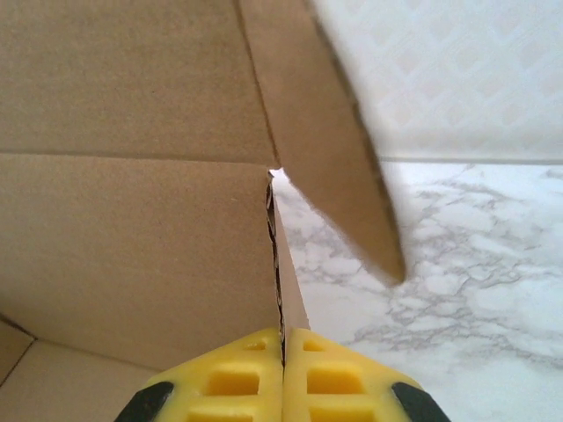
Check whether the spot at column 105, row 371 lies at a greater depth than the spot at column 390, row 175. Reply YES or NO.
NO
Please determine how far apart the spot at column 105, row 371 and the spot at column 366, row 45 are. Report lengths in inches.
16.9
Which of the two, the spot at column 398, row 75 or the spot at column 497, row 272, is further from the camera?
spot at column 398, row 75
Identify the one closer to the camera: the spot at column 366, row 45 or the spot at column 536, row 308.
spot at column 536, row 308
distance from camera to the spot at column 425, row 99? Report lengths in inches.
17.2
